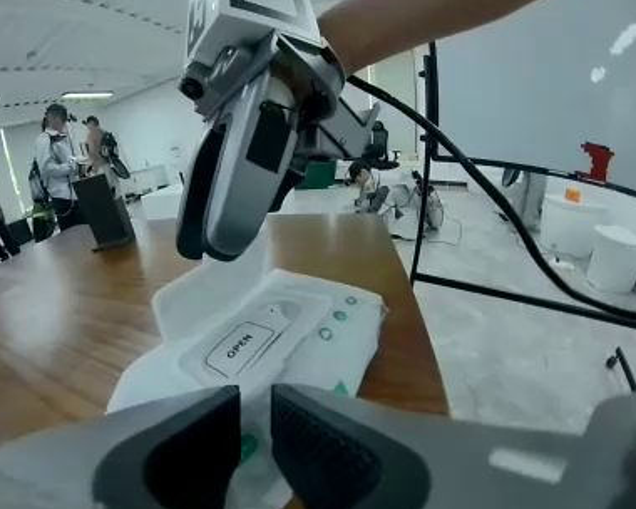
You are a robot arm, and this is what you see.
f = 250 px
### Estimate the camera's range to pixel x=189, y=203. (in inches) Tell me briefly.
Pixel x=189, y=203 lies at roughly 6.5 inches from the camera.

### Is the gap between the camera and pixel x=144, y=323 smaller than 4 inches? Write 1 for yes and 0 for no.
0

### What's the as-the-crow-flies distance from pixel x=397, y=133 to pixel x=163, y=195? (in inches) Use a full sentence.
Pixel x=163, y=195 lies at a distance from pixel x=397, y=133 of about 156.3 inches.

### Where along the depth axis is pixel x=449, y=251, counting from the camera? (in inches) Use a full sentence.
Seen from the camera, pixel x=449, y=251 lies at a depth of 94.3 inches.

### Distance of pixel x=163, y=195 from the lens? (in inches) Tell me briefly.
Measured from the camera, pixel x=163, y=195 is 81.2 inches away.

